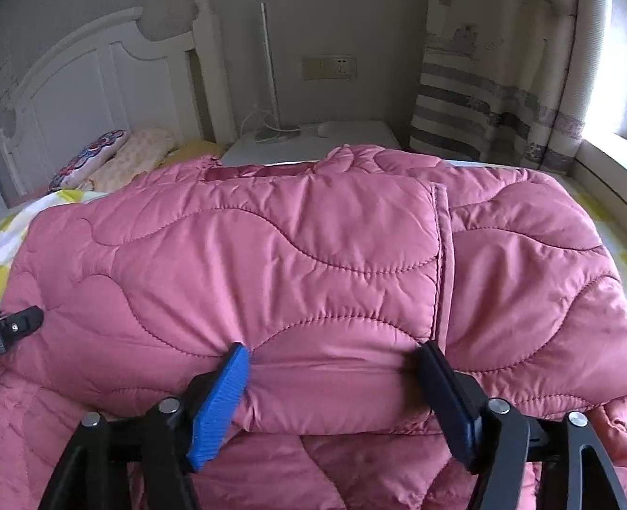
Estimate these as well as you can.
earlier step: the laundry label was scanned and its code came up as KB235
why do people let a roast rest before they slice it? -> resting helps the meat hold onto its juices so it stays moist when cut.
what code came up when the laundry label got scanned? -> the laundry label's code was KB235.
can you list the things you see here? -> there's a folded pink quilted item, black grippers, a bed with a white headboard, some pillows, a nightstand, a wall outlet and a curtain.
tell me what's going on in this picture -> a pair of black grippers is at a puffy pink quilted item lying folded on a bed in a bedroom.
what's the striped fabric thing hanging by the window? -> a curtain
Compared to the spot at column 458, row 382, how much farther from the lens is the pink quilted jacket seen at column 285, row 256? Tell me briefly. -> About 4.3 cm further away.
